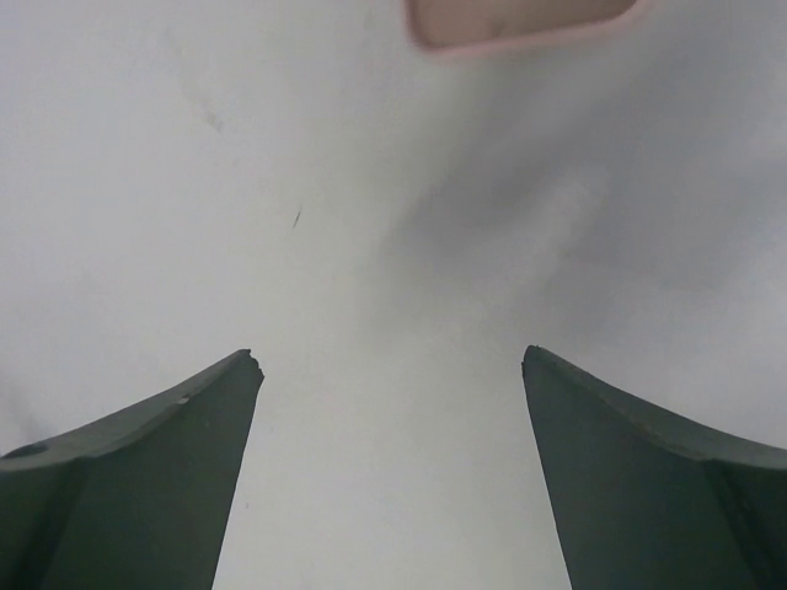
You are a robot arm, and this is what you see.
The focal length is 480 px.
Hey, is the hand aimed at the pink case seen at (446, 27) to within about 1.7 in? No
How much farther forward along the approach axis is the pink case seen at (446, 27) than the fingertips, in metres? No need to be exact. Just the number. 0.10
